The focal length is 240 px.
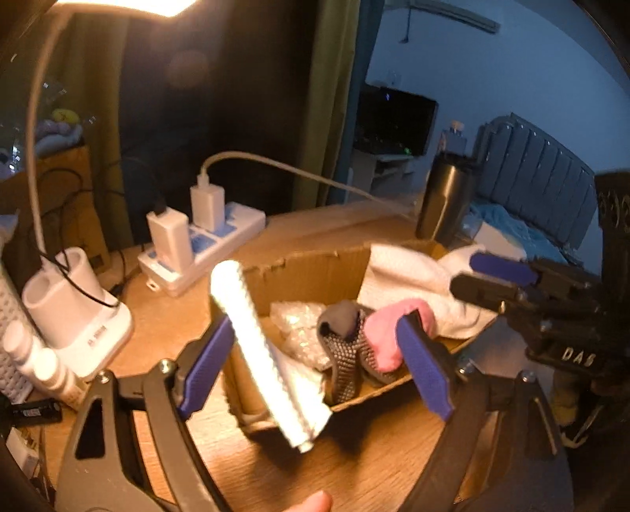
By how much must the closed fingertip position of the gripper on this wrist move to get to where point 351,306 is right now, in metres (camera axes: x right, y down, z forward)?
(0.028, 0.004, 0.045)

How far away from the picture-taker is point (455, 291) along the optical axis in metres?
0.131

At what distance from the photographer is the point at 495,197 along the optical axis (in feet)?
5.199

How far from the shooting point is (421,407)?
0.557 feet

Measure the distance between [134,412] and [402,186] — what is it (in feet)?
5.810

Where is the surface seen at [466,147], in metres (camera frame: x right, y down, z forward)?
(1.274, -0.892, 1.565)

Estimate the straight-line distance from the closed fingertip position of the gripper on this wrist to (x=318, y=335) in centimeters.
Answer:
2.7

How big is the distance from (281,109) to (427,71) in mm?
1583

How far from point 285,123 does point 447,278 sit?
75.5 centimetres

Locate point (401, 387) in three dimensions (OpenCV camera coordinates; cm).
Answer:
(8.1, 12.2, 18.7)

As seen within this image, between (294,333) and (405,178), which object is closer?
(294,333)

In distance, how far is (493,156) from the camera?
56.99 inches

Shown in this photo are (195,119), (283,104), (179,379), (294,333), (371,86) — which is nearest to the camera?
(179,379)

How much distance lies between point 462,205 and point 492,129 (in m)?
1.826

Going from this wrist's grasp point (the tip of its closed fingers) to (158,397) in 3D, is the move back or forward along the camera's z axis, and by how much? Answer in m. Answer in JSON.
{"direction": "back", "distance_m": 0.077}

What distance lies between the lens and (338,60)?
25.08 inches

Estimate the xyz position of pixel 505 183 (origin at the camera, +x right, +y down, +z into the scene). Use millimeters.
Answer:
(1621, -599, 1489)

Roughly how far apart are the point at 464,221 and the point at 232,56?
75.6cm

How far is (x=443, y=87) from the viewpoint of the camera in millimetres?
1392

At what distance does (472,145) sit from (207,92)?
1972 millimetres

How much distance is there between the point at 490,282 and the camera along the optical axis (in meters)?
0.113

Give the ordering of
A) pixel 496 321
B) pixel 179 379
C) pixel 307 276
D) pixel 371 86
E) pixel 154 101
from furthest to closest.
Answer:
pixel 371 86
pixel 154 101
pixel 496 321
pixel 307 276
pixel 179 379

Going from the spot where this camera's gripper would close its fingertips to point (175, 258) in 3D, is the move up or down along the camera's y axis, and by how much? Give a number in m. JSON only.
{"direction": "up", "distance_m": 0.030}

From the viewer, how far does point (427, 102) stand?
4.295 feet

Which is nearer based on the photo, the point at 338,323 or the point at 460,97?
the point at 338,323

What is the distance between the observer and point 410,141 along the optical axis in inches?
58.89

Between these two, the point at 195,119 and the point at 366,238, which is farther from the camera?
the point at 195,119
